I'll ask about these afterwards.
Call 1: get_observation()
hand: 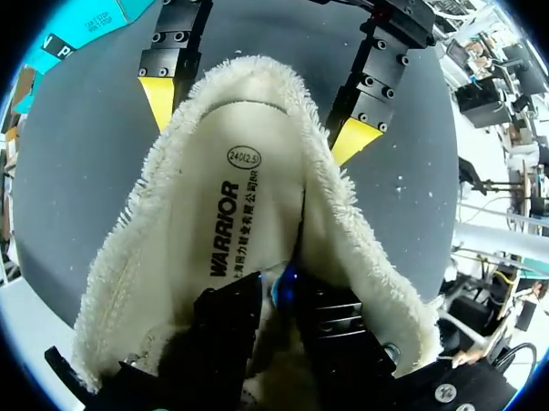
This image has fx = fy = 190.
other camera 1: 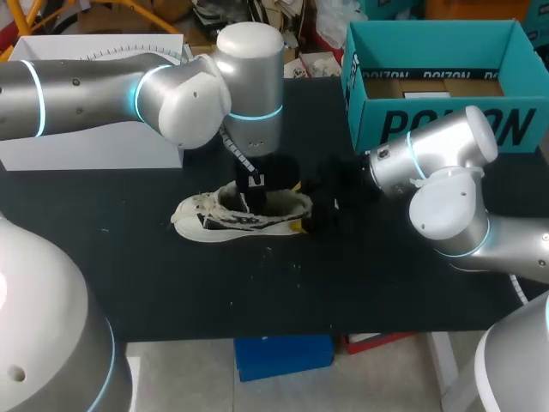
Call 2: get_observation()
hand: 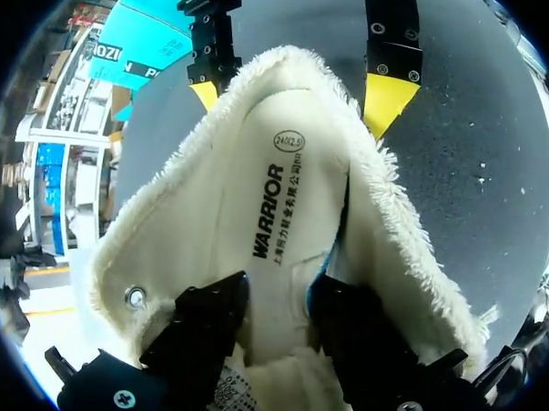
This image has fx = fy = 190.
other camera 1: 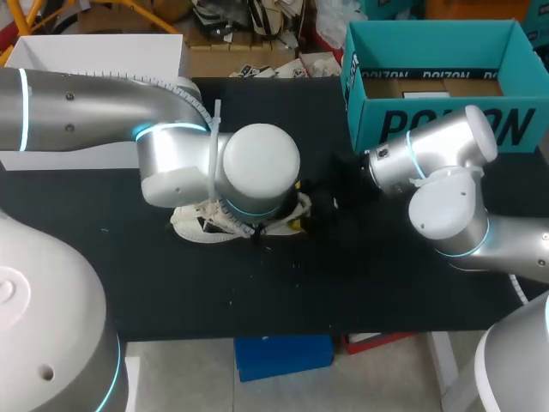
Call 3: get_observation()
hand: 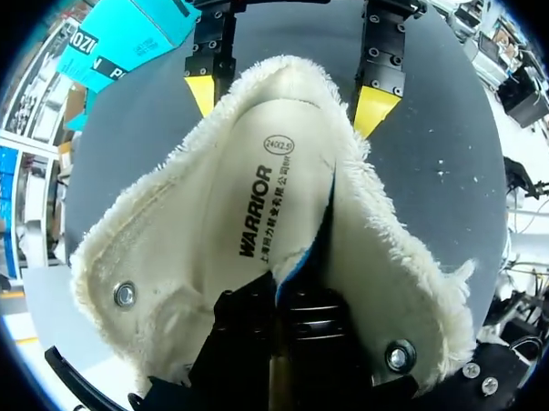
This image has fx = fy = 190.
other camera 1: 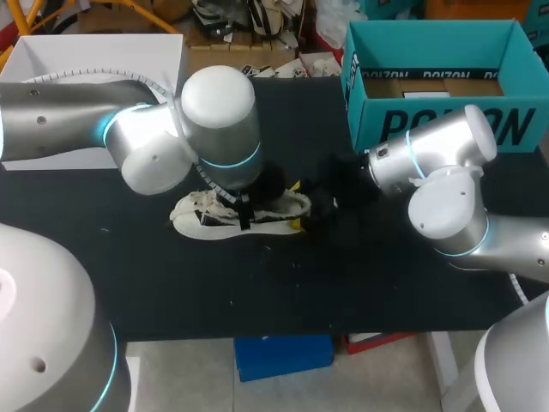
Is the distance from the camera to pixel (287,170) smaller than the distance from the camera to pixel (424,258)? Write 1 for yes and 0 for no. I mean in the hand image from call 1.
1
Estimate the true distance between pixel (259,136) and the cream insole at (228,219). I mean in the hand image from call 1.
4 centimetres
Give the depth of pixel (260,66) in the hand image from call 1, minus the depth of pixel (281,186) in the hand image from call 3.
-3 centimetres
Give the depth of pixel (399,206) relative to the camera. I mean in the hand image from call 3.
11 centimetres
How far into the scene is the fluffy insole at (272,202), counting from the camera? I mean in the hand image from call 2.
9 centimetres
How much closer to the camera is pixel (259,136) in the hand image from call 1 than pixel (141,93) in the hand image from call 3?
8 centimetres
